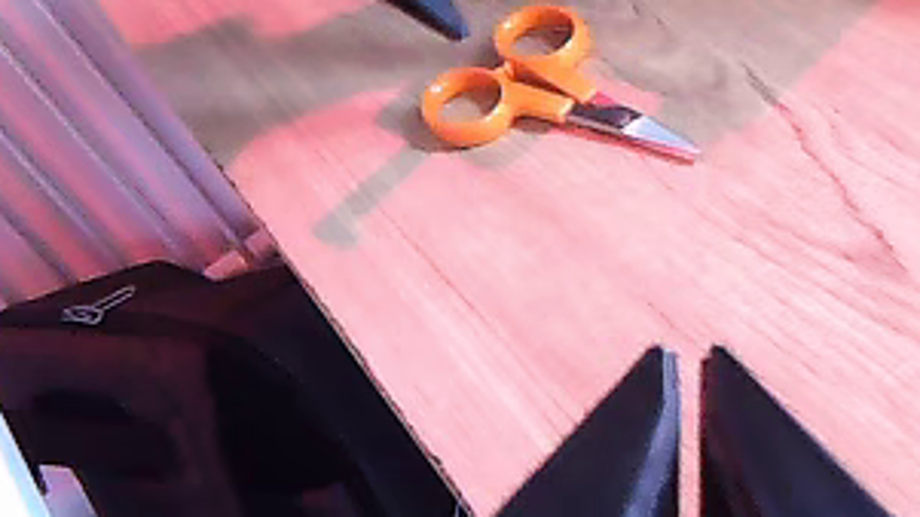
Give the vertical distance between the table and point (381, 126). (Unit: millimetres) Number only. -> 0
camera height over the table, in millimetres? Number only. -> 217
